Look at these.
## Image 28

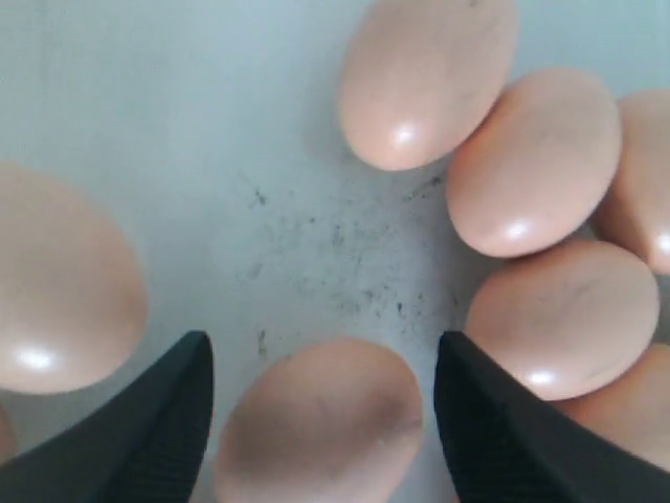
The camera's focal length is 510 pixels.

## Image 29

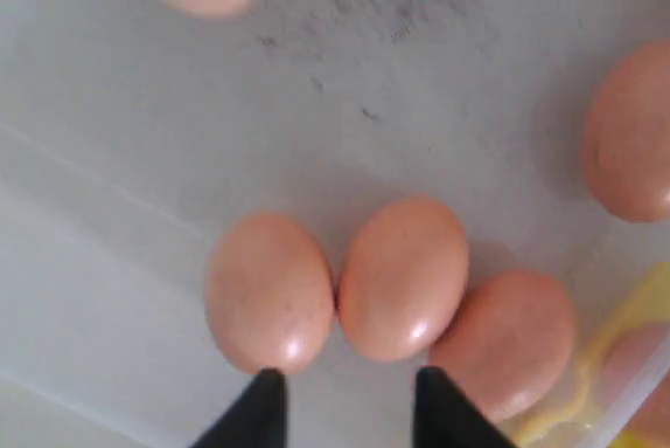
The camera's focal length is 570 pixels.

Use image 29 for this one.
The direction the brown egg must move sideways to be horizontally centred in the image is left.
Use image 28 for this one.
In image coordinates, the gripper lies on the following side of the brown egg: left.
